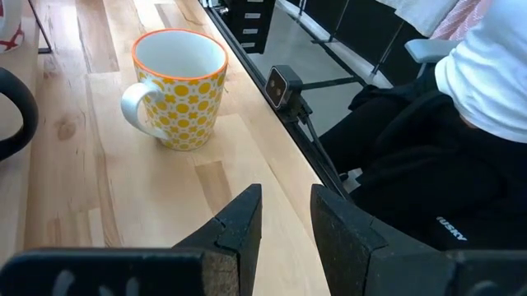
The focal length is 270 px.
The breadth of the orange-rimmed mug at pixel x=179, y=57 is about 7 centimeters.
